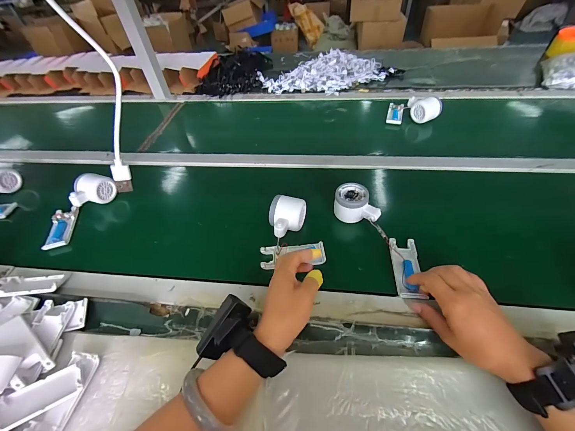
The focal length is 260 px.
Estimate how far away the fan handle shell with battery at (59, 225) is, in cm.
50.9
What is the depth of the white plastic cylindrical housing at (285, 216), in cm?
45.2
